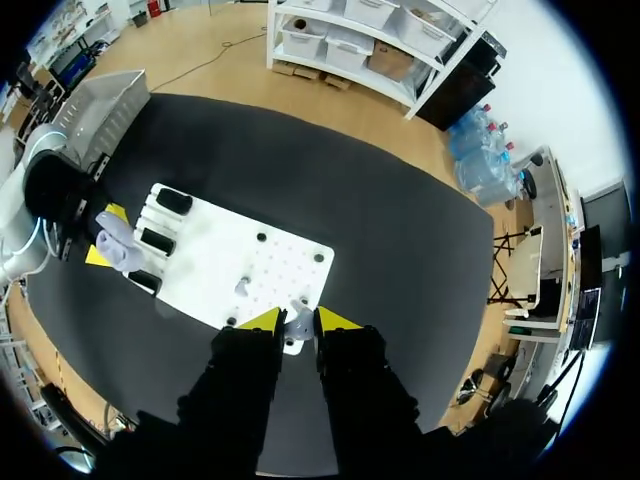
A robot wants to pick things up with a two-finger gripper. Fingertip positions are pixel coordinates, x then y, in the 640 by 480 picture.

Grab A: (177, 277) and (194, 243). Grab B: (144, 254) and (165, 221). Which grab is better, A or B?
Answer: B

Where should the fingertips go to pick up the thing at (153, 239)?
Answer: [[156, 256], [167, 228]]

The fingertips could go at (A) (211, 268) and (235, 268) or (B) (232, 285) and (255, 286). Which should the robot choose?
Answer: B

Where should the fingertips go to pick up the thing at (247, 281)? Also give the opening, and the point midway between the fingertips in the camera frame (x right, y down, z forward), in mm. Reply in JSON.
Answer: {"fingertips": [[230, 285], [257, 285]], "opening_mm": 36, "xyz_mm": [-80, 66, 255]}

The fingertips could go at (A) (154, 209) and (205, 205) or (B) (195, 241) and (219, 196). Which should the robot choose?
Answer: A

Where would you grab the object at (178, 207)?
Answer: [[172, 220], [185, 189]]

